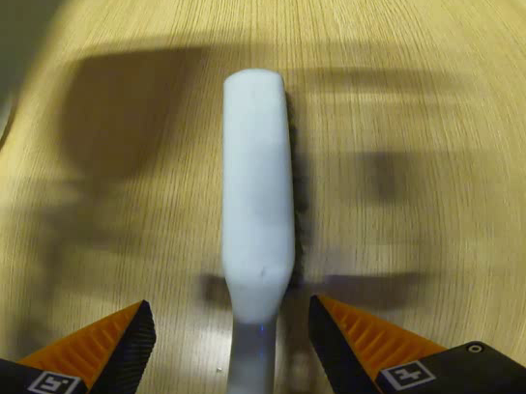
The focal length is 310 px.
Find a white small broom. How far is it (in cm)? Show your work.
Position in the image: (255, 207)
Edges: (223, 277), (291, 278)
Span in the image = sqrt((291 - 223)**2 + (278 - 277)**2) = 68 px
Actual span ~ 3.2 cm
Depth = focal length * actual span / span in the image = 310 * 3.2 / 68 = 14.6 cm
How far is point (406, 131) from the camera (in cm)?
17.2
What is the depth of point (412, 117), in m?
0.174
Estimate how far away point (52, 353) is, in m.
0.087
